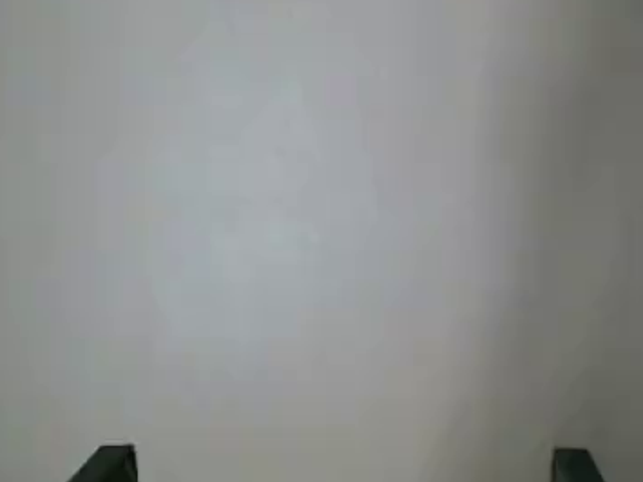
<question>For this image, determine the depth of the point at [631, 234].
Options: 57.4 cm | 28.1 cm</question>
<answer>57.4 cm</answer>
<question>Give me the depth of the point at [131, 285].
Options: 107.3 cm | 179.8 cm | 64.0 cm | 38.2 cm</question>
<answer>64.0 cm</answer>
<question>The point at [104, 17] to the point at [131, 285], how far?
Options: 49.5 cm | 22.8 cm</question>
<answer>22.8 cm</answer>
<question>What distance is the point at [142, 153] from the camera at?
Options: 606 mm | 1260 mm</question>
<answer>606 mm</answer>
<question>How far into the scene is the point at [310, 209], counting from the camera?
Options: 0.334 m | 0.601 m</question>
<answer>0.601 m</answer>
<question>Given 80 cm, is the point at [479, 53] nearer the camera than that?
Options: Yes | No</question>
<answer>Yes</answer>
